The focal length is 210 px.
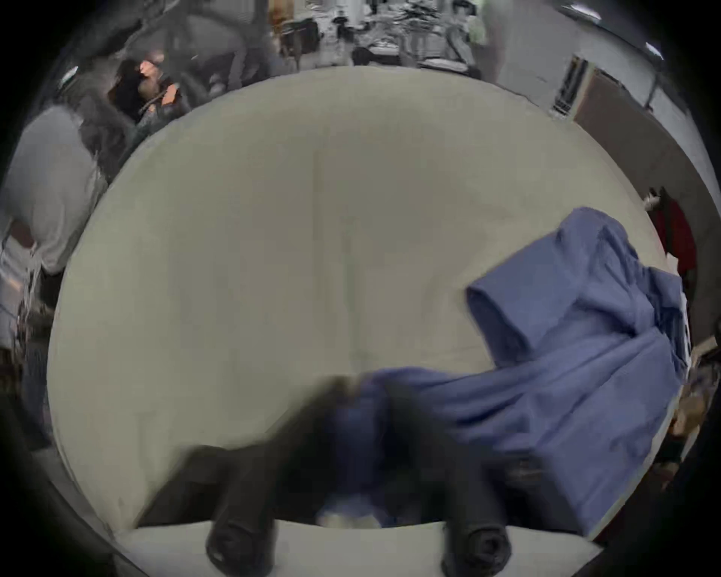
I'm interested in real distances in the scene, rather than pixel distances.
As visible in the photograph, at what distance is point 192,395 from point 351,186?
8.55 inches

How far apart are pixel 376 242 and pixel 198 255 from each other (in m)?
0.161

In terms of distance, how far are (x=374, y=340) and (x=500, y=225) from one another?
0.148m

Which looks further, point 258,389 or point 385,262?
point 385,262

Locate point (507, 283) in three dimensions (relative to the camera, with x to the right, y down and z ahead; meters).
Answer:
(0.099, -0.004, 0.124)

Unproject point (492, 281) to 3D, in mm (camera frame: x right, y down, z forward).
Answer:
(87, -5, 124)

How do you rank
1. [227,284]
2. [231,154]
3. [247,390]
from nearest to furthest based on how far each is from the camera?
[247,390] < [227,284] < [231,154]

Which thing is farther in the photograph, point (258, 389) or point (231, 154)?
point (231, 154)

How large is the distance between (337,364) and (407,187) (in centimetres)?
15.8

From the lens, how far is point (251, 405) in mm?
113

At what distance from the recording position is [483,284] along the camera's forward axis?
0.410 feet

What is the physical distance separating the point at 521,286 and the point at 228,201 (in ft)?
0.886

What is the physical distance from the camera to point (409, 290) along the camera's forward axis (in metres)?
0.140

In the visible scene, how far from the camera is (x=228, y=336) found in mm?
131

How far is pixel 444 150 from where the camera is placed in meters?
0.202

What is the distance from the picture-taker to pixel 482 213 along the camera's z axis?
0.165 meters

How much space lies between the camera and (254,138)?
0.235 metres

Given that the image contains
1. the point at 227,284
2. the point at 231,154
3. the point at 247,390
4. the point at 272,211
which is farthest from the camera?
the point at 231,154

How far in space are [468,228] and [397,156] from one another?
0.110 m

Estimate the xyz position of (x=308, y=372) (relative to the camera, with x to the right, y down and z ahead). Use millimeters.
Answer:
(-32, 51, 122)

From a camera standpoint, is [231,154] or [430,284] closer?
[430,284]

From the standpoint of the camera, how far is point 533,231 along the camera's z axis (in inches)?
6.23

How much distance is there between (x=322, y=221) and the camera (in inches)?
6.44
